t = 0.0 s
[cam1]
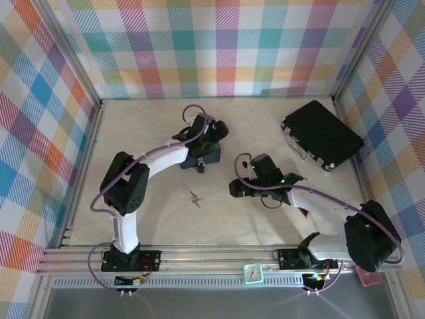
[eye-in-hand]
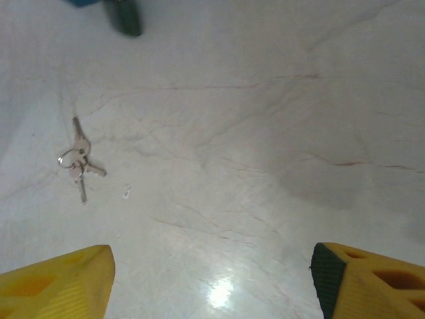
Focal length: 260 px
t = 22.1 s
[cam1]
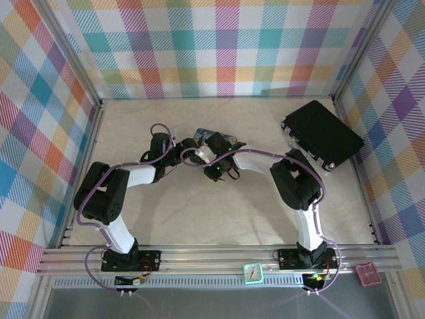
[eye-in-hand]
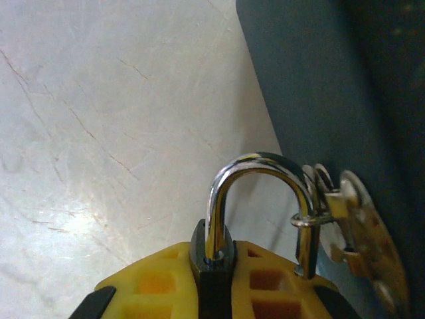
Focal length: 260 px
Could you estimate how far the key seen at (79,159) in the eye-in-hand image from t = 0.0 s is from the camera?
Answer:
The key seen at (79,159) in the eye-in-hand image from t = 0.0 s has a depth from the camera of 234mm.
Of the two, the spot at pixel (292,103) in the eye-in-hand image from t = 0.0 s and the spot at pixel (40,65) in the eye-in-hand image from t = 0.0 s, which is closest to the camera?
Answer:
Depth-wise, of the spot at pixel (292,103) in the eye-in-hand image from t = 0.0 s and the spot at pixel (40,65) in the eye-in-hand image from t = 0.0 s, the nearer is the spot at pixel (292,103) in the eye-in-hand image from t = 0.0 s.
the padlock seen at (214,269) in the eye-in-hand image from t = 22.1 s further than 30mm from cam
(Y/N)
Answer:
Y
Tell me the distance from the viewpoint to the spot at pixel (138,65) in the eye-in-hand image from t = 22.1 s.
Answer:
The spot at pixel (138,65) in the eye-in-hand image from t = 22.1 s lies at roughly 112mm from the camera.
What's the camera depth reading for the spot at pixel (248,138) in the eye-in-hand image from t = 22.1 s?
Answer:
The camera depth at the spot at pixel (248,138) in the eye-in-hand image from t = 22.1 s is 107mm.
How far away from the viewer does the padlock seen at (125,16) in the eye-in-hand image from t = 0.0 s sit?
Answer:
The camera is separated from the padlock seen at (125,16) in the eye-in-hand image from t = 0.0 s by 201mm.
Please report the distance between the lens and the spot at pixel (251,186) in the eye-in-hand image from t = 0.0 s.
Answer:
The z-distance from the camera to the spot at pixel (251,186) in the eye-in-hand image from t = 0.0 s is 166mm.
